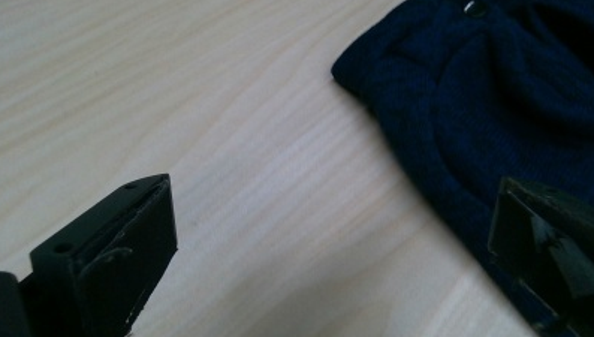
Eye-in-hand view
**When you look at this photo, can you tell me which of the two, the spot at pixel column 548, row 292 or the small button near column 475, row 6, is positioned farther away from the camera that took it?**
small button near column 475, row 6

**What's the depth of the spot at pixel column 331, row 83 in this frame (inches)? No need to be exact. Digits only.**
7

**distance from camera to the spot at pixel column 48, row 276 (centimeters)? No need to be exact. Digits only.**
6

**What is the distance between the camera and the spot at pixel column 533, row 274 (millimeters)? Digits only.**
73

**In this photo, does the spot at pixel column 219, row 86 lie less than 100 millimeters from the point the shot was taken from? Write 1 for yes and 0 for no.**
0

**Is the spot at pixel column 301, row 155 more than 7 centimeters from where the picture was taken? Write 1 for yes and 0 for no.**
1

